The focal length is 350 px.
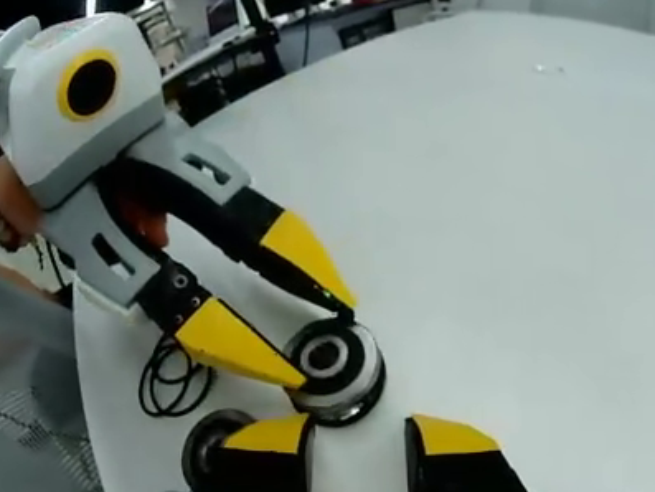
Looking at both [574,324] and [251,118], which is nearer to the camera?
[574,324]

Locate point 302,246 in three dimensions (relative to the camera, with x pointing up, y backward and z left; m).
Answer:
(0.000, -0.137, 0.010)

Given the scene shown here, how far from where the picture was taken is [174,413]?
0.150 meters

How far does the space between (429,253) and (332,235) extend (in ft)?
0.208

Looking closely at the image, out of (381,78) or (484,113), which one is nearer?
(484,113)

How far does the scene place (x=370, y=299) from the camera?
0.169 metres

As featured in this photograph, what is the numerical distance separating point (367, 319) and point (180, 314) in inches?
3.36

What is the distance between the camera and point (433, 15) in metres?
1.826

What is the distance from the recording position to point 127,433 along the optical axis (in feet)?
0.485

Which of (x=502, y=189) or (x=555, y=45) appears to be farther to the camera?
(x=555, y=45)

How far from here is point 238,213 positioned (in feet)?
0.451

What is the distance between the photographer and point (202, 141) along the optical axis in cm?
15.1

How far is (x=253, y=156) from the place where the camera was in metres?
0.355

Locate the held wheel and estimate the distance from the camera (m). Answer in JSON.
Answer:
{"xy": [332, 369], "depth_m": 0.124}

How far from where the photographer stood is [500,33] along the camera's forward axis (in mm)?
539

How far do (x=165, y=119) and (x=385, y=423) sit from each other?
166 mm

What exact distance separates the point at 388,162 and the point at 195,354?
0.660ft

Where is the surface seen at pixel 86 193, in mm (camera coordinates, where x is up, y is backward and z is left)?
(22, -121, 103)
